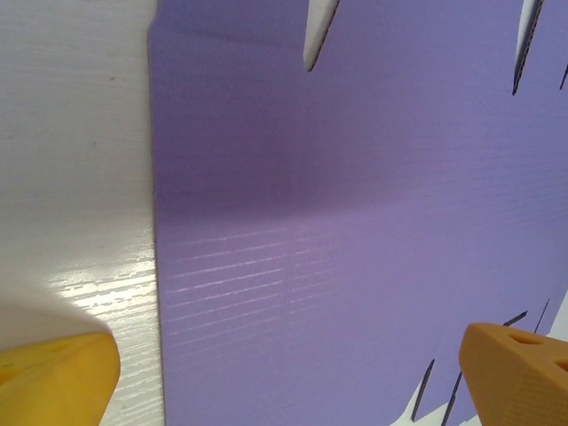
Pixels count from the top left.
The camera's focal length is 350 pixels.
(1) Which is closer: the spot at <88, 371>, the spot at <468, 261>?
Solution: the spot at <88, 371>
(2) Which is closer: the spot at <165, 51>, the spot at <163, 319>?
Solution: the spot at <165, 51>
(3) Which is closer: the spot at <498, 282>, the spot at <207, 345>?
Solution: the spot at <207, 345>
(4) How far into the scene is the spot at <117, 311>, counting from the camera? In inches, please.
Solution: Depth: 3.4 inches.
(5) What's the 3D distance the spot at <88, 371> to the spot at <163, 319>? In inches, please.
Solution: Around 0.8 inches, point to point.
